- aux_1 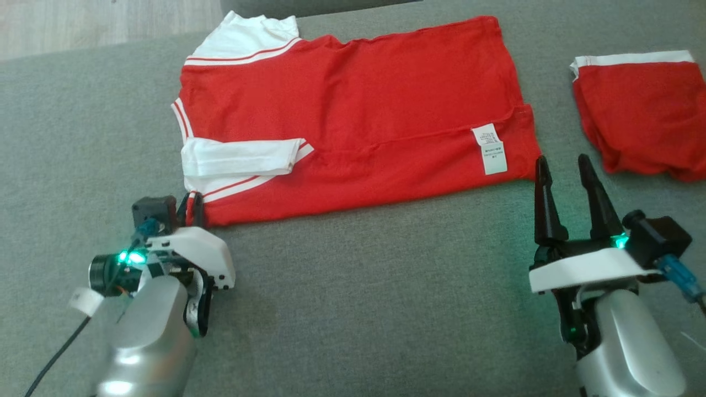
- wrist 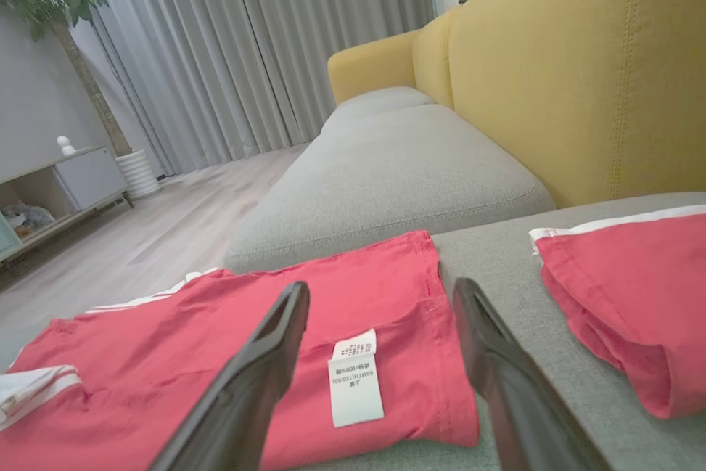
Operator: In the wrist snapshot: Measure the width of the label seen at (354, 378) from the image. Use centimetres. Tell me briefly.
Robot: Approximately 2.6 centimeters.
